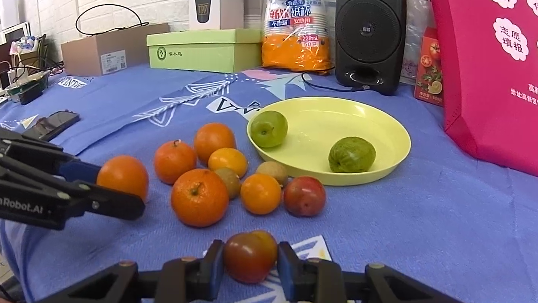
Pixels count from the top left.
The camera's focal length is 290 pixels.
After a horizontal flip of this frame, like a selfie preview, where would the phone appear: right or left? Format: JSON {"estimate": "right"}
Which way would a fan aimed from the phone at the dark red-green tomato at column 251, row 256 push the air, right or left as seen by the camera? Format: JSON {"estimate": "right"}
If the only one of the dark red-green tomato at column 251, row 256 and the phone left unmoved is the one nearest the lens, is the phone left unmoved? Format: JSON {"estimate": "no"}
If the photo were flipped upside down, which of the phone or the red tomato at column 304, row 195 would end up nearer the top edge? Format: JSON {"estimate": "the red tomato"}
